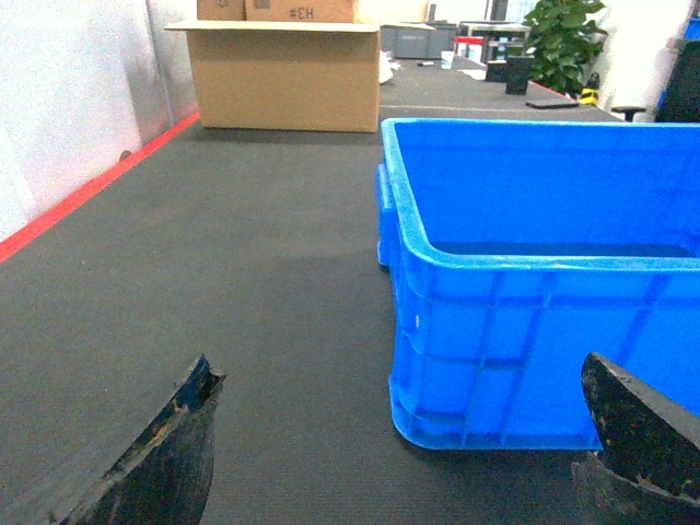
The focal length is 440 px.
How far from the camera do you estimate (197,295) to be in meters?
0.50

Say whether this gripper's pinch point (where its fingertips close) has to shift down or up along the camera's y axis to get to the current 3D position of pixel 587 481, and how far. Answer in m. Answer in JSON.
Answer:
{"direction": "down", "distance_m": 0.019}

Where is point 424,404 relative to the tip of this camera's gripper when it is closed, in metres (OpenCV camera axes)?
(0.037, 0.069, 0.209)

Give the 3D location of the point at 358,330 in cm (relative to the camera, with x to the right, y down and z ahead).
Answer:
(-0.2, 5.9, 44.6)

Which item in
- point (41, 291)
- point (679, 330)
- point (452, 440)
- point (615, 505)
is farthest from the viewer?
point (41, 291)

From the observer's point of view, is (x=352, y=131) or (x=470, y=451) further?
(x=352, y=131)

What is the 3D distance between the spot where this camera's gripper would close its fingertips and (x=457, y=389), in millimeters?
212

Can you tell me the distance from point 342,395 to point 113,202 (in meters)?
0.57

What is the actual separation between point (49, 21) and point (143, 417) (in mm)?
901

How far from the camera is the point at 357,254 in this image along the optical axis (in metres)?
0.58

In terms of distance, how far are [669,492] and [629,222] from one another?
22.92 inches

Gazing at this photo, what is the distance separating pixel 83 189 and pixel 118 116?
209 mm

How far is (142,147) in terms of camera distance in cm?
100.6

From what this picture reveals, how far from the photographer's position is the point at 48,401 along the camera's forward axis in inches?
14.45

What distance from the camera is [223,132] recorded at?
1097 mm

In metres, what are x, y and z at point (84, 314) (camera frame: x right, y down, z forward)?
(-0.292, 0.044, 0.467)

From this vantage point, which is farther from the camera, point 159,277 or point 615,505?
point 159,277

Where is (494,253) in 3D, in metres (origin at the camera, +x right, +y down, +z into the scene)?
(0.173, -0.025, 0.568)

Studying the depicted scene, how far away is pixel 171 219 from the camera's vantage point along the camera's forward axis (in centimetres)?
67.5

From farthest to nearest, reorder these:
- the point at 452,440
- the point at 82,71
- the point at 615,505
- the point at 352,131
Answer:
1. the point at 352,131
2. the point at 82,71
3. the point at 452,440
4. the point at 615,505

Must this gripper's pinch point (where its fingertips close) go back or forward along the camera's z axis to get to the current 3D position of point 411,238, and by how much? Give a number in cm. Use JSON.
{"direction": "forward", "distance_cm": 15.8}

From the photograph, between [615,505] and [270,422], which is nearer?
[615,505]

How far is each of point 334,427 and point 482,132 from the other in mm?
362

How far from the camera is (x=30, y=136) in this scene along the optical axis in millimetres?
676

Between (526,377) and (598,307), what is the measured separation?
0.216ft

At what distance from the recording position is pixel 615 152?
1.709 ft

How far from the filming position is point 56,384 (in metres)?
0.38
